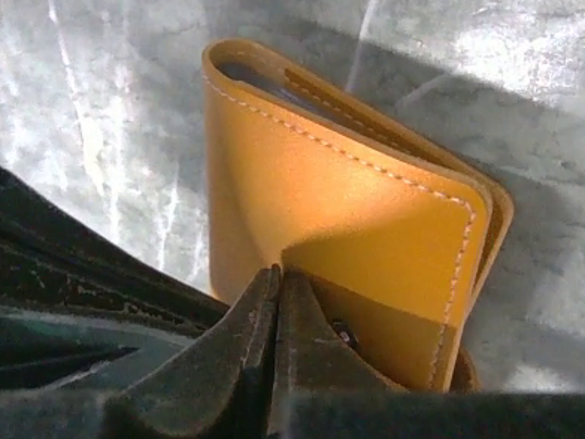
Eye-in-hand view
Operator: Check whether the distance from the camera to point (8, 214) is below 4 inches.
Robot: No.
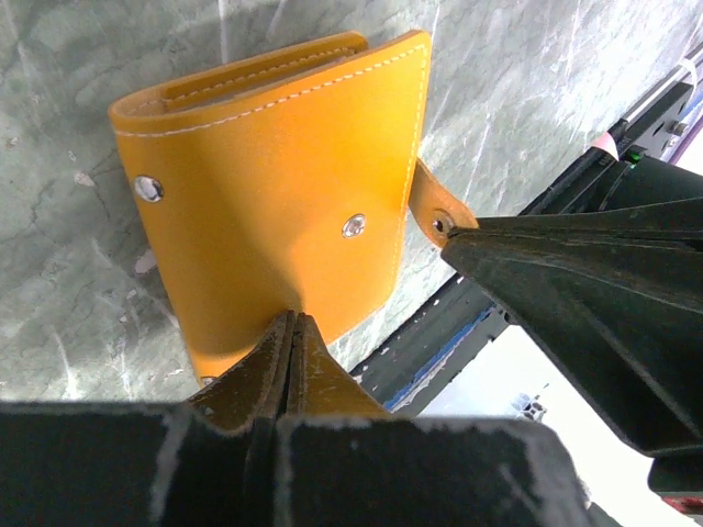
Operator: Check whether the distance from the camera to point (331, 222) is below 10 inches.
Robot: Yes.
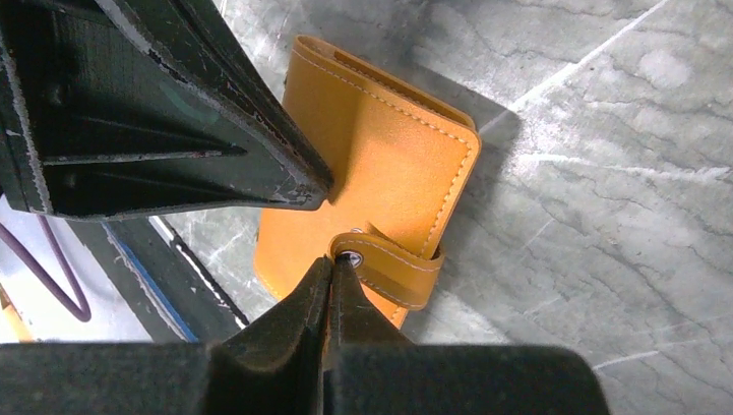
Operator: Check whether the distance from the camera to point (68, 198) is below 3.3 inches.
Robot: No.
